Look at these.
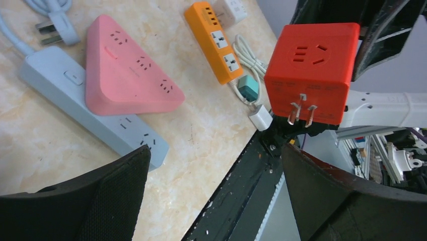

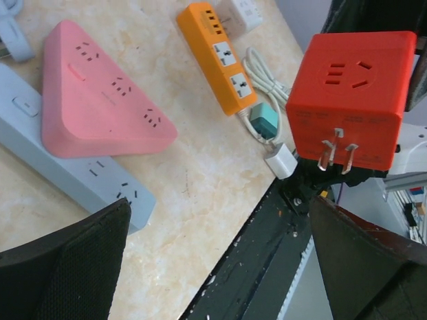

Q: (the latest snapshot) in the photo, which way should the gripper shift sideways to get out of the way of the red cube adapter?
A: left
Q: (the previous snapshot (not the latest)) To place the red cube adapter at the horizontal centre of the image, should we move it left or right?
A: left
